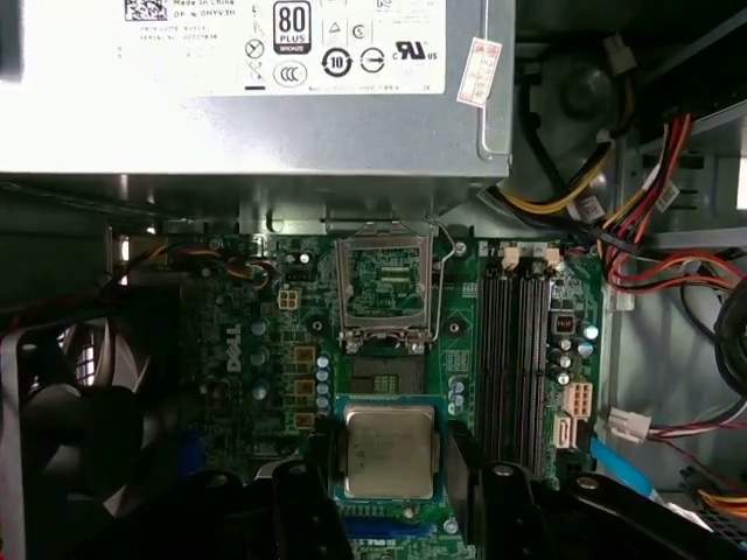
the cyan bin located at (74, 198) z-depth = no cyan bin in view
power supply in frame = Y
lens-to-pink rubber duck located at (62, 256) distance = no pink rubber duck in this image
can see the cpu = Y
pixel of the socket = (384, 286)
